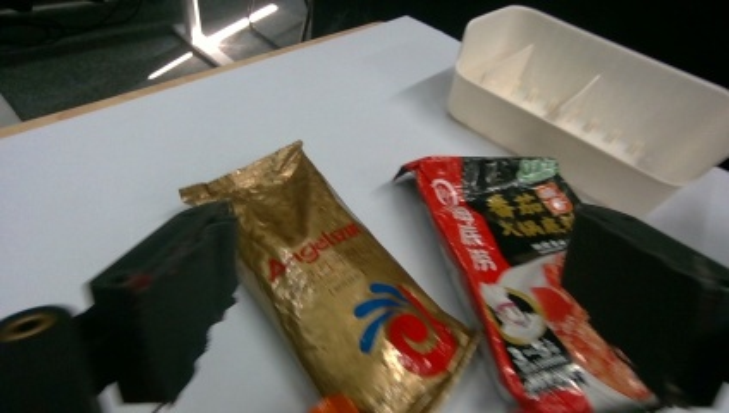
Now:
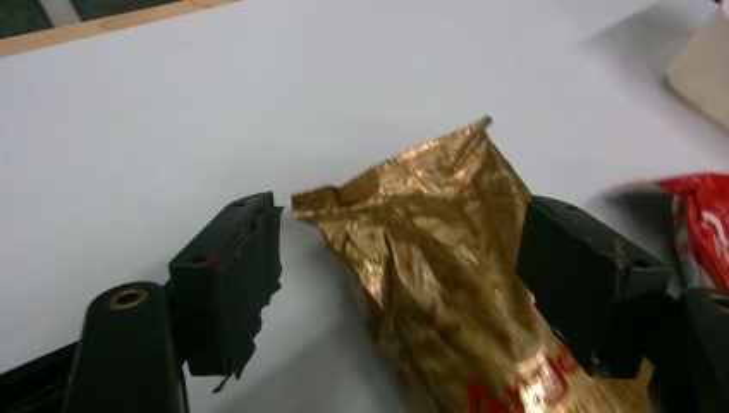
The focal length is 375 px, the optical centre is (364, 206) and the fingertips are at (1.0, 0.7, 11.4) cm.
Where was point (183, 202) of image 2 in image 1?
[120, 213]
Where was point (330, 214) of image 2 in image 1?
[204, 198]
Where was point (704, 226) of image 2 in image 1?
[433, 186]
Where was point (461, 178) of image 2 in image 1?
[286, 175]
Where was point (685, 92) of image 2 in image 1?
[458, 118]
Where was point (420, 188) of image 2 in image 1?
[260, 182]
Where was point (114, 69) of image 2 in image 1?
[68, 141]
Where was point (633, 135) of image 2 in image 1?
[420, 146]
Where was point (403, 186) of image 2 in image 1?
[249, 182]
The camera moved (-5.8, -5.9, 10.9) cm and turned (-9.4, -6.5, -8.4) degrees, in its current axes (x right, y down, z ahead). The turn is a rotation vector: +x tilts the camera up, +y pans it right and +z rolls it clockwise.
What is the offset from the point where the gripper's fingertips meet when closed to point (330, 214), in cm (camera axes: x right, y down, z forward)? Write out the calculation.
Same point in image 1: (204, 198)
Lens distortion: small
Corrected for the turn = (204, 198) rotated by (9.4, 6.5, 8.4) degrees = (257, 117)
Shift in y = 117 - 214 = -97 px
Pixels from centre = 117 - 206 = -89 px
Depth = (focal length * move down - pixels from centre * move ahead) / shift = (375 * (-5.9) - (-89) * 10.9) / (-97) = (-2212.5 - (-970.1)) / (-97) = -1242.4 / (-97) = 12.8 cm
Right of the camera = (x - centre x) * depth / focal length = (330 - 364) * 12.8 / 375 = -1.2 cm
Down from the camera = (y - centre y) * depth / focal length = (214 - 206) * 12.8 / 375 = 0.3 cm
Offset = (right, down, depth) - fingertips = (-1.2, 0.3, 12.8) - (1.0, 0.7, 11.4) = (-2.2, -0.4, 1.4) cm
If I closed now, would that point be between the fingertips? no
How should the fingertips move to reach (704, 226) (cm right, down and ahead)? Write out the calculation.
Same point in image 1: (433, 186)
Lens distortion: small
Corrected for the turn = (433, 186) rotated by (9.4, 6.5, 8.4) degrees = (487, 136)
Shift in x = 487 - 704 = -217 px
Pixels from centre = 487 - 364 = 123 px
Depth = (focal length * move right - pixels from centre * move ahead) / shift = (375 * (-5.8) - 123 * 10.9) / (-217) = (-2175 - 1340.7) / (-217) = -3515.7 / (-217) = 16.2 cm
Right of the camera = (x - centre x) * depth / focal length = (704 - 364) * 16.2 / 375 = 14.7 cm
Down from the camera = (y - centre y) * depth / focal length = (226 - 206) * 16.2 / 375 = 0.9 cm
Offset = (right, down, depth) - fingertips = (14.7, 0.9, 16.2) - (1.0, 0.7, 11.4) = (13.7, 0.2, 4.8) cm
If I closed now, would that point be between the fingertips? no
